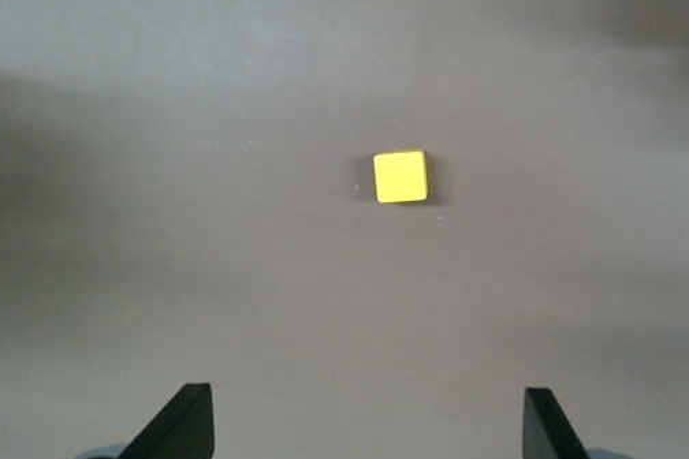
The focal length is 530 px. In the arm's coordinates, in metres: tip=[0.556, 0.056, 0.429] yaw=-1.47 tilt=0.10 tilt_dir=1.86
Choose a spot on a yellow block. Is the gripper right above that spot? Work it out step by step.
Yellow block: at (399, 171)
Where the gripper would land: (432, 209)
Gap right in the picture ≈ -0.031 m
Gap up in the picture ≈ 0.046 m
Picture right, in the arm's axes = (cos(yaw), sin(yaw)) = (cos(-1.47), sin(-1.47)) = (0.101, -0.995)
Picture up, in the arm's axes = (-sin(yaw), cos(yaw)) = (0.995, 0.101)
Move = gap right × picture right + gap up × picture up = -0.031 × (0.101, -0.995) + 0.046 × (0.995, 0.101) = (0.043, 0.035) m
New position = tip + move = (0.556, 0.056) + (0.043, 0.035) = (0.599, 0.091) m
Distance to move = √(0.043² + 0.035²) = 0.055 m
Lined up (within 0.02 m)? 0.055 ≥ 0.02, so no
